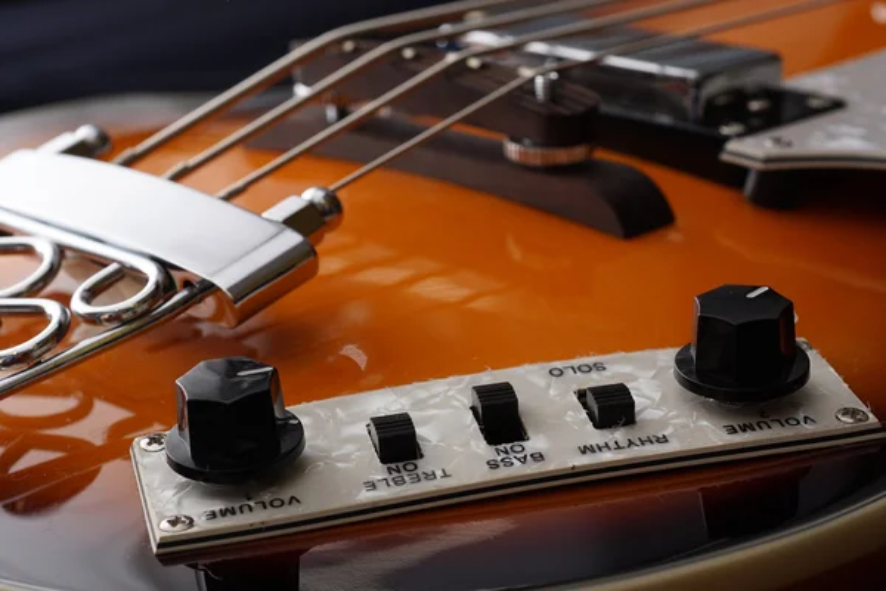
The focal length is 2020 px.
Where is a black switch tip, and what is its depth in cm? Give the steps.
Position in the image: (498, 412)
Endpoints: (485, 384), (511, 442)
Apparent span = √((511 − 485)² + (442 − 384)²) = 64 px
Real span ≈ 1.1 cm
Depth = focal length × real span ÷ apparent span = 2020 × 1.1 ÷ 64 = 34.7 cm
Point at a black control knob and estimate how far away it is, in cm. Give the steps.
Position in the image: (743, 346)
Endpoints: (675, 359), (795, 339)
Apparent span = √((795 − 675)² + (359 − 339)²) = 122 px
Real span ≈ 2.1 cm
Depth = focal length × real span ÷ apparent span = 2020 × 2.1 ÷ 122 = 34.8 cm
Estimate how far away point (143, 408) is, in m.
0.378
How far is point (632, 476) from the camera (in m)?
0.343
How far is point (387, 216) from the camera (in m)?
0.474
